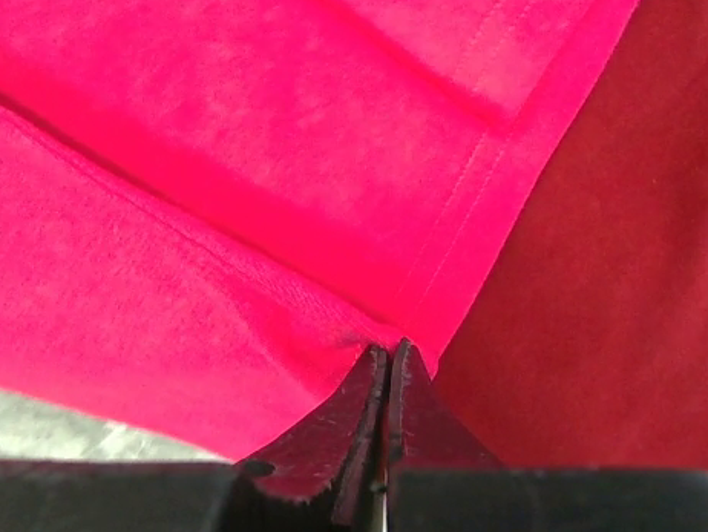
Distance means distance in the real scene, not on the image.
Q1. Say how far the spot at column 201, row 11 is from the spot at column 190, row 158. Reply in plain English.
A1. The distance from the spot at column 201, row 11 to the spot at column 190, row 158 is 37 millimetres.

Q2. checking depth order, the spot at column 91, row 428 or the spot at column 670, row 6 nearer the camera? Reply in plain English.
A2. Comparing the spot at column 91, row 428 with the spot at column 670, row 6, the nearer to the camera is the spot at column 670, row 6.

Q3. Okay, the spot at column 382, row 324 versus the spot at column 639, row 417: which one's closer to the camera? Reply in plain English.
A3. The nearer to the camera, of the spot at column 382, row 324 and the spot at column 639, row 417, is the spot at column 382, row 324.

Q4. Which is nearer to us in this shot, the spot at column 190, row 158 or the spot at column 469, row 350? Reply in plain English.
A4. The nearer to the camera, of the spot at column 190, row 158 and the spot at column 469, row 350, is the spot at column 190, row 158.

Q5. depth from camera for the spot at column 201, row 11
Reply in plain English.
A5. The z-distance from the camera to the spot at column 201, row 11 is 160 millimetres.

